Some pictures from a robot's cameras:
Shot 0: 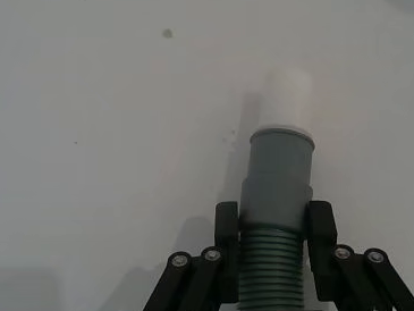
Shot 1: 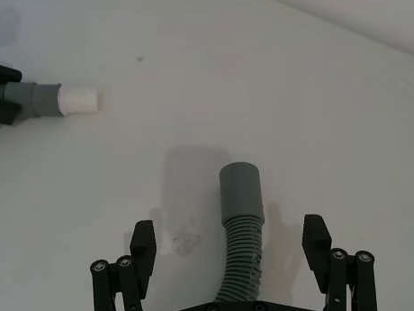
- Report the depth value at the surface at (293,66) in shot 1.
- About 32.1 centimeters from the camera.
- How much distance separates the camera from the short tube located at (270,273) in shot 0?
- Depth: 15.3 centimeters.
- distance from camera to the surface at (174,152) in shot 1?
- Close to 26.7 centimeters.
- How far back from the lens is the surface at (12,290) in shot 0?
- Close to 18.5 centimeters.
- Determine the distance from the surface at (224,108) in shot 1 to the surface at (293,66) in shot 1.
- Looks like 8.3 centimeters.
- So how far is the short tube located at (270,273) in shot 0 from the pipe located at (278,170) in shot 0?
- My estimate is 3.8 centimeters.
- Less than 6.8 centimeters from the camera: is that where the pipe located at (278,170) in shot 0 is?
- no
